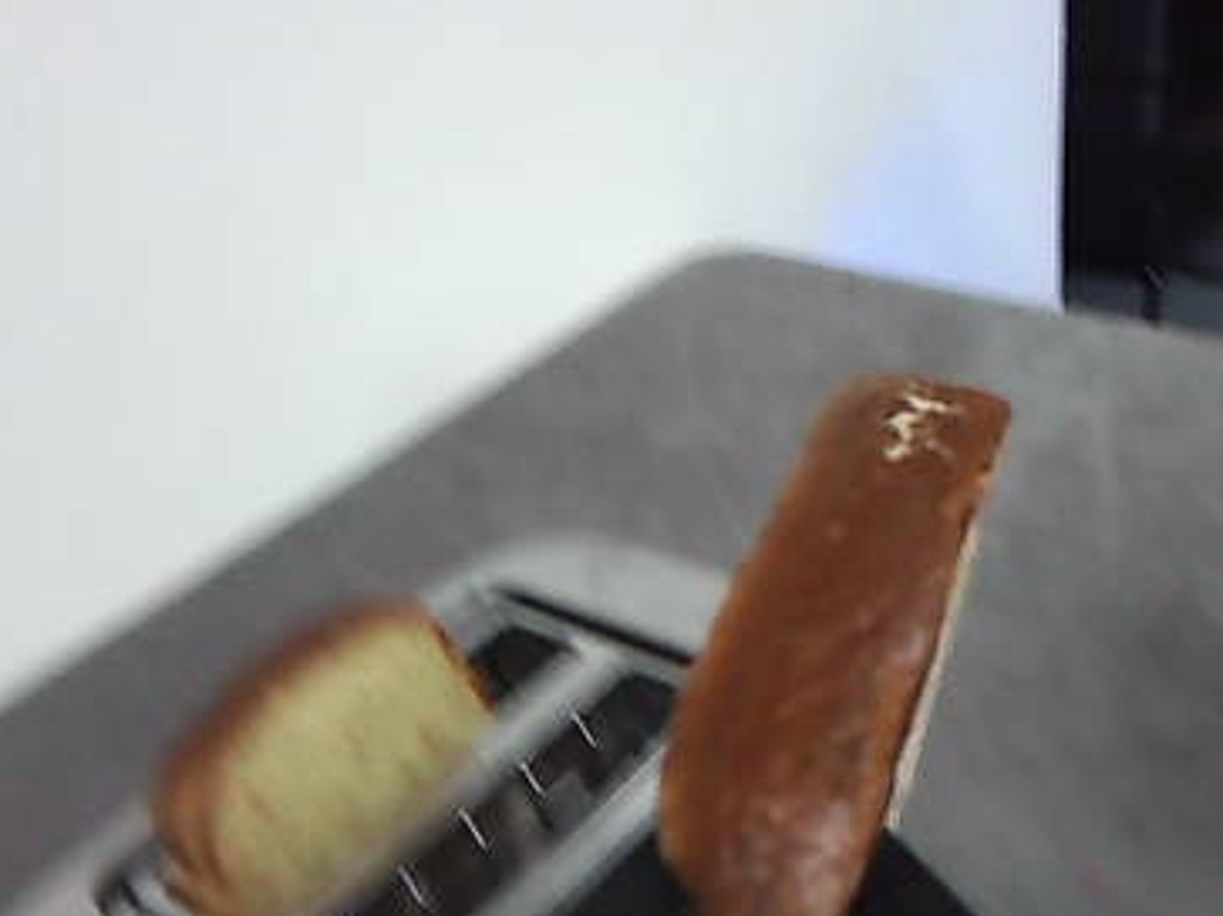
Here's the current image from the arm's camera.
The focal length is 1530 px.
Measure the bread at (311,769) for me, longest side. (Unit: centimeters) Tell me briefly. Along its longest axis, the bread at (311,769) measures 10.3 cm.
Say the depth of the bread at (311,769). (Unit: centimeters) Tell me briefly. Relative to the camera, the bread at (311,769) sits at a depth of 43.9 cm.
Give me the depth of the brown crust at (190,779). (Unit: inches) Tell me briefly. The range from the camera to the brown crust at (190,779) is 16.3 in.
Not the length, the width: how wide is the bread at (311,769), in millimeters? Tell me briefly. The physical width of the bread at (311,769) comes out to 64 mm.
